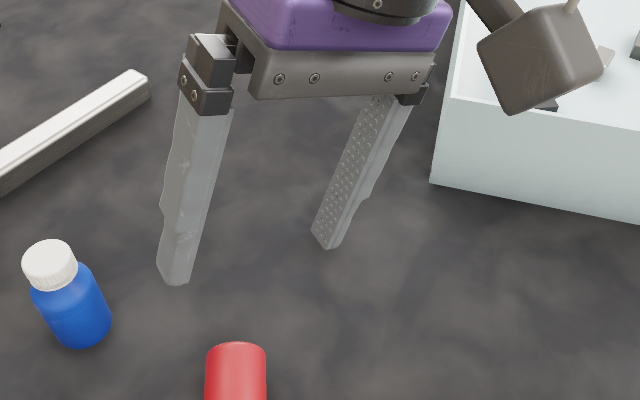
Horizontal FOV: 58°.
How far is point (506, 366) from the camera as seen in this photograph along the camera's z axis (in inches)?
11.48

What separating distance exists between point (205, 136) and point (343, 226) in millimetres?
119

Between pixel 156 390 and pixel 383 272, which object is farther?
pixel 383 272

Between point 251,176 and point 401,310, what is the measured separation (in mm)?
131

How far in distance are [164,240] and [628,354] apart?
240mm

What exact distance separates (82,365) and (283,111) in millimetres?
215

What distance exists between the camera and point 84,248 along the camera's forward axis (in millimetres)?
332

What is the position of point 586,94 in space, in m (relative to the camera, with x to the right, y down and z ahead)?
(0.200, -0.079, 0.432)

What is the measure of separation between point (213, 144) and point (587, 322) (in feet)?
0.729

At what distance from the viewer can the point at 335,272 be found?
12.82 inches

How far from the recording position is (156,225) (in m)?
0.344

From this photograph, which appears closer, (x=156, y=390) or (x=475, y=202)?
(x=156, y=390)

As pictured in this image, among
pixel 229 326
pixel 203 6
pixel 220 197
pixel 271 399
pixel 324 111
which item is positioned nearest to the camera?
pixel 271 399

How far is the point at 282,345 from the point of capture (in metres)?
0.296

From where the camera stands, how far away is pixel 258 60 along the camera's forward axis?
19.7 centimetres

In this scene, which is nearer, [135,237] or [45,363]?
[45,363]

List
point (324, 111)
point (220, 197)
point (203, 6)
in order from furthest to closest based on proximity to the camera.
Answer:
1. point (203, 6)
2. point (324, 111)
3. point (220, 197)

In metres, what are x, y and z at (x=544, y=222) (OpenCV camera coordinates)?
(0.138, 0.014, 0.354)

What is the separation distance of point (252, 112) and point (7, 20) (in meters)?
0.238

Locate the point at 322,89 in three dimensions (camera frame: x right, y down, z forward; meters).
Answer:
(0.001, -0.041, 0.216)

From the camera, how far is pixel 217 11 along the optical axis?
0.498 metres

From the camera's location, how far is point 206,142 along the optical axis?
217mm

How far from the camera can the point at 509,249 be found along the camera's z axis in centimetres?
34.0
